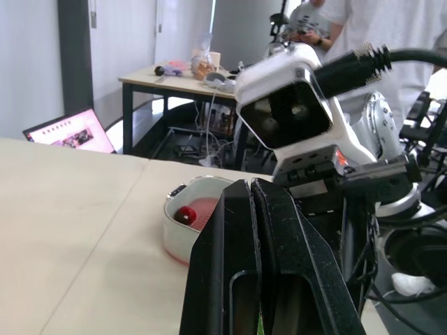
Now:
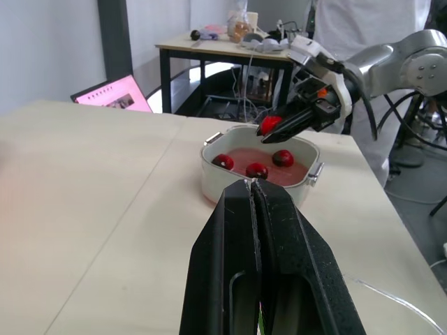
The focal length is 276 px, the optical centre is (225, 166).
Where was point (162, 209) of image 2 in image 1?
[120, 267]
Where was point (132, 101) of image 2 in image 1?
[91, 136]
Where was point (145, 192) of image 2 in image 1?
[102, 247]
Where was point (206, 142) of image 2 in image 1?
[169, 195]
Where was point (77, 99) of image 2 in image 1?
[31, 134]
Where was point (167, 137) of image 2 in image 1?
[127, 182]
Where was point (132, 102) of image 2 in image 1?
[91, 136]
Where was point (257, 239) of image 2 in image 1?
on the gripper
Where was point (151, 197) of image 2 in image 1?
[109, 253]
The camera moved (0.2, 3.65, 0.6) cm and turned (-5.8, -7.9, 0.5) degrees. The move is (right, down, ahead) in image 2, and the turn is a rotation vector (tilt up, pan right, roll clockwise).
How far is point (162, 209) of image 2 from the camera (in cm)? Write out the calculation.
Same point in image 1: (120, 267)
Lens distortion: small
Corrected for the turn = (120, 267) rotated by (5.8, 7.9, -0.5) degrees = (165, 234)
Parallax in y = 234 − 209 = 25 px
Pixels from centre = 234 − 166 = 68 px
Depth = (focal length × move down − pixels from centre × move ahead) ÷ parallax = (276 × 3.65 − 68 × 0.6) ÷ 25 = (1007.4 − 40.8) ÷ 25 = 966.6 ÷ 25 = 38.7 cm
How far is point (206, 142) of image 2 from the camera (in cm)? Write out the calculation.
Same point in image 1: (169, 195)
Lens distortion: small
Corrected for the turn = (169, 195) rotated by (5.8, 7.9, -0.5) degrees = (208, 167)
Parallax in y = 167 − 142 = 25 px
Pixels from centre = 167 − 166 = 1 px
Depth = (focal length × move down − pixels from centre × move ahead) ÷ parallax = (276 × 3.65 − 1 × 0.6) ÷ 25 = (1007.4 − 0.6) ÷ 25 = 1006.8 ÷ 25 = 40.3 cm
